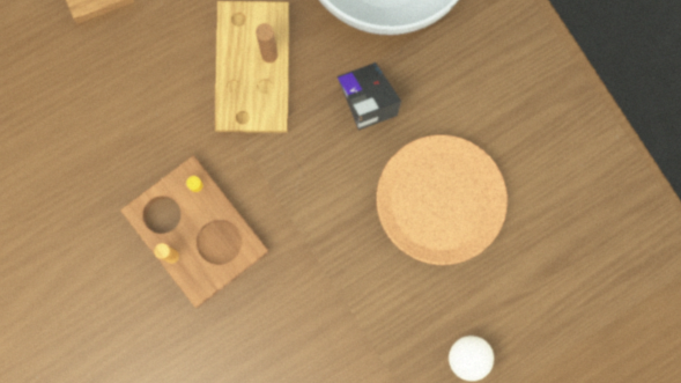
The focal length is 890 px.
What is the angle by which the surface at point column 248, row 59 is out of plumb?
90°
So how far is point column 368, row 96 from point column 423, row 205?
12.3 centimeters
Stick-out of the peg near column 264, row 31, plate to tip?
6.8 centimeters
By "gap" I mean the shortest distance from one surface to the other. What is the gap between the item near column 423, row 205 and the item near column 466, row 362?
7.3 centimeters
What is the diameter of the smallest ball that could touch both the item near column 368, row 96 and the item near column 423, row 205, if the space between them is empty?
3.3 centimeters
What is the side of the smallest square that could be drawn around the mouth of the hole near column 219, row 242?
4.5 centimeters
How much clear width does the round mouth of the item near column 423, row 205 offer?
12.8 centimeters
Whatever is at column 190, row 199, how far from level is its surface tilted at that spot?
0°
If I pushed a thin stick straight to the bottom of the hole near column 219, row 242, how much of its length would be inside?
1.1 centimeters
